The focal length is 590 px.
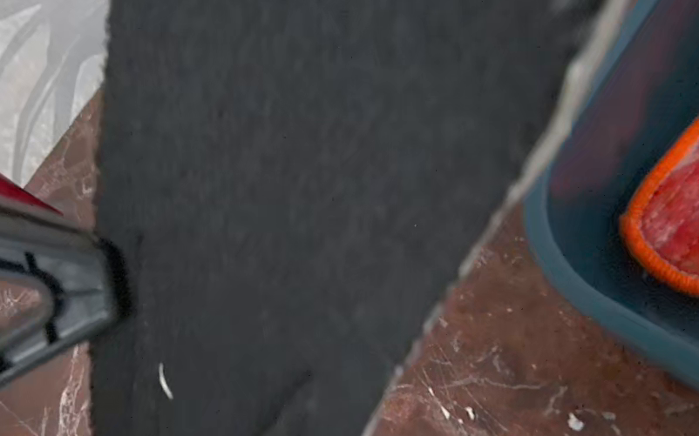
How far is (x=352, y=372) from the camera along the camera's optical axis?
0.248 feet

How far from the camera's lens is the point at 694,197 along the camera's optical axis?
0.257 meters

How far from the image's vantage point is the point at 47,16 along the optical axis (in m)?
0.563

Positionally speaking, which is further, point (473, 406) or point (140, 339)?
point (473, 406)

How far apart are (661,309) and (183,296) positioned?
0.216m

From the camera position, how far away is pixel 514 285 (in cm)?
28.9

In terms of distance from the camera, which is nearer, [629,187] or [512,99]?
[512,99]

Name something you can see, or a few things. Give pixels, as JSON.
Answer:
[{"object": "insole", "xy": [336, 121]}]

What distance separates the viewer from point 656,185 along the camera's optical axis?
0.867 ft

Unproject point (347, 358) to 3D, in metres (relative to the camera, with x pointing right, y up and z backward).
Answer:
(-0.001, -0.017, -0.076)

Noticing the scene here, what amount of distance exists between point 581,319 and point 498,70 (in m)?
0.236

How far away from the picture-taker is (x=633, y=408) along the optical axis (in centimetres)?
24.7

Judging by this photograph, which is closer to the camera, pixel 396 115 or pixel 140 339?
pixel 396 115

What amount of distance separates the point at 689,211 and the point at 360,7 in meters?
0.231

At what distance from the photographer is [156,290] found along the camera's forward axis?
0.348 feet

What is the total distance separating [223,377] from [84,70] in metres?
0.598

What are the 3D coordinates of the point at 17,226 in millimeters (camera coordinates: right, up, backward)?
(-64, -2, -105)

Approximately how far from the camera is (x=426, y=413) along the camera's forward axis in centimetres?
27.6
